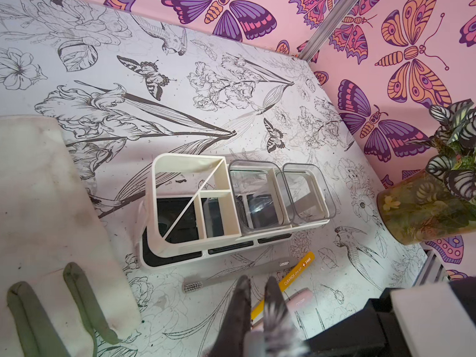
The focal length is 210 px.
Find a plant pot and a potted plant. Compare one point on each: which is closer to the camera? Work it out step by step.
Plant pot: pixel (423, 214), depth ≈ 49.0 cm
Potted plant: pixel (469, 193), depth ≈ 35.1 cm
Compare the depths: 35.1 < 49.0
Closer to the camera: potted plant
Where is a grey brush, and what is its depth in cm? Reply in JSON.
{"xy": [286, 262], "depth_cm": 33.5}
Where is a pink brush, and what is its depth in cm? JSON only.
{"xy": [301, 298], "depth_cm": 32.2}
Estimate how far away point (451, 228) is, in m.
0.459
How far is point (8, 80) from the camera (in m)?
0.255
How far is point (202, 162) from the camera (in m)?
0.219
